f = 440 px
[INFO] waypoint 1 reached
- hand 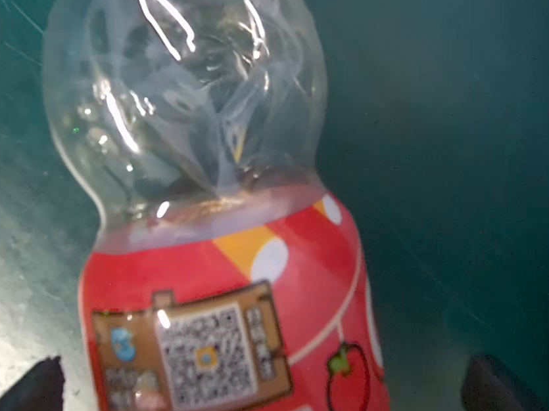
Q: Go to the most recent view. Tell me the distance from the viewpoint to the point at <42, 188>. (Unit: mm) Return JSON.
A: {"result_mm": 123}
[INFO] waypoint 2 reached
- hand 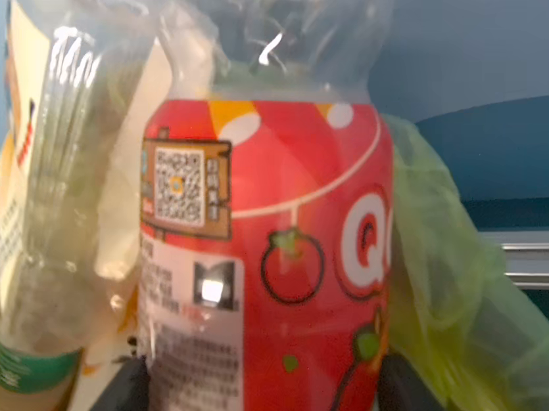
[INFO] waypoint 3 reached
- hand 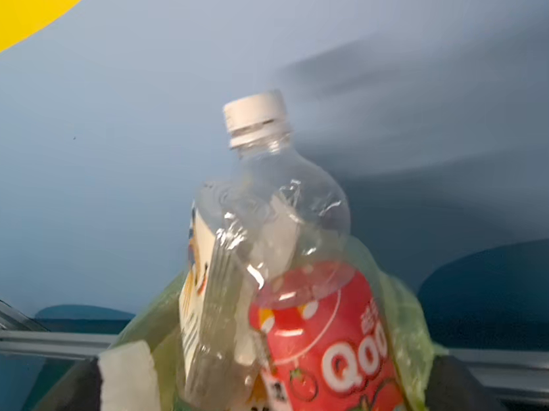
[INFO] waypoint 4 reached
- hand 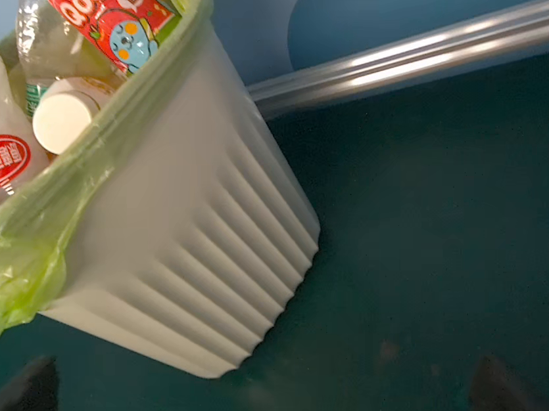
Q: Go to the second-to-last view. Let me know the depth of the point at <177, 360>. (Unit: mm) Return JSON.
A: {"result_mm": 346}
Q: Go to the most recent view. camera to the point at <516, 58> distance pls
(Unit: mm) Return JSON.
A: {"result_mm": 491}
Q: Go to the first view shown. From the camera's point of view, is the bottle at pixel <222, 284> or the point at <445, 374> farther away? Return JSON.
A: {"result": "point at <445, 374>"}
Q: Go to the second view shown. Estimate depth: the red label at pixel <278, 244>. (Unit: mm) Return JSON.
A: {"result_mm": 77}
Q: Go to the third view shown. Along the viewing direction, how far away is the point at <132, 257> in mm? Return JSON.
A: {"result_mm": 531}
